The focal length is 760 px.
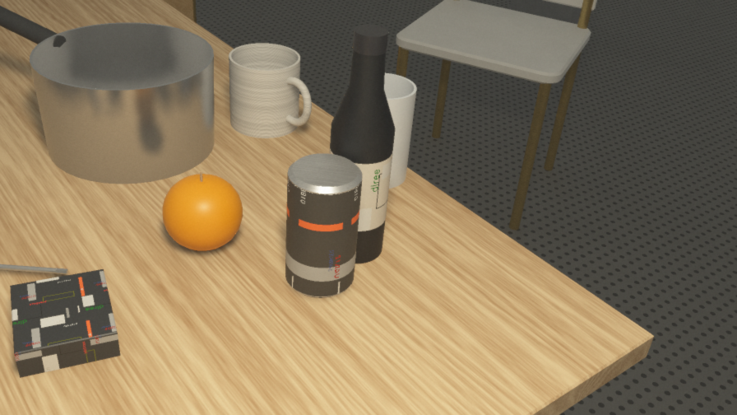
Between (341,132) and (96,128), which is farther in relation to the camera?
(96,128)

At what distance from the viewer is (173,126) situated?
0.832 meters

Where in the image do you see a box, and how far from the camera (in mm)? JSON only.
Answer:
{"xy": [62, 323], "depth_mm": 614}

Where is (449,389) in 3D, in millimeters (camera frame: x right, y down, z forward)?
(67, 150, 623)

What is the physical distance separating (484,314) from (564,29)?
61.89 inches

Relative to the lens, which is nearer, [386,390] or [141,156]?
[386,390]

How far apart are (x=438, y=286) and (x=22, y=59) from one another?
0.738 m

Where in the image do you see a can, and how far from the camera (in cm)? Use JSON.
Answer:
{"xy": [322, 224], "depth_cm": 65.6}

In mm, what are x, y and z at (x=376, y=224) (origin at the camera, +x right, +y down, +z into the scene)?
(8, 16, 737)

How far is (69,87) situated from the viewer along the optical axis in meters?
0.781

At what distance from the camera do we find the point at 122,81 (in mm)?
975

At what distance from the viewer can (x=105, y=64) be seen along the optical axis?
95.4 cm

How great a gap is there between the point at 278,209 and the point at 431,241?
171 millimetres

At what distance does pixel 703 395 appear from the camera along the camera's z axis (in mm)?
1597

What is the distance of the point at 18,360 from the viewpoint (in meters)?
0.587

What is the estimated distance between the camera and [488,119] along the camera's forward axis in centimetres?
263.1

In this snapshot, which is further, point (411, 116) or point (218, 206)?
point (411, 116)

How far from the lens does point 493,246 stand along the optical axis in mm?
798

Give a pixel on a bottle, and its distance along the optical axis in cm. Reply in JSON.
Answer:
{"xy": [367, 135], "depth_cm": 67.8}

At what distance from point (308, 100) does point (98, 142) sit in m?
0.251

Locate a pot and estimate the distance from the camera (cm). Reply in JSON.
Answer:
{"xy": [122, 118], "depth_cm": 79.8}
